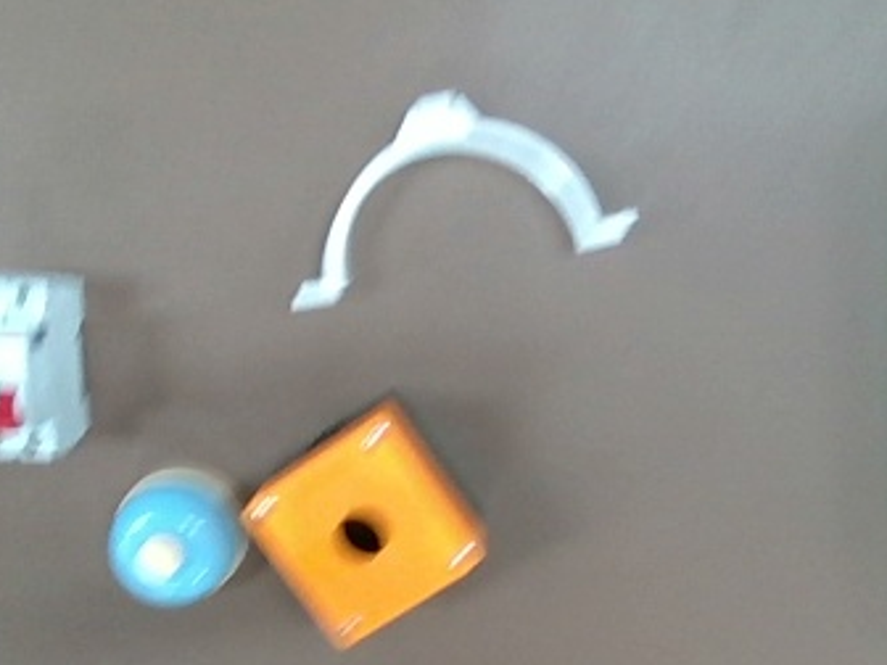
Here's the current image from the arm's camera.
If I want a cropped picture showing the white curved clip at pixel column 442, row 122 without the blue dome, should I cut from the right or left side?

left

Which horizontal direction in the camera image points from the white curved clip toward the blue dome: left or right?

left

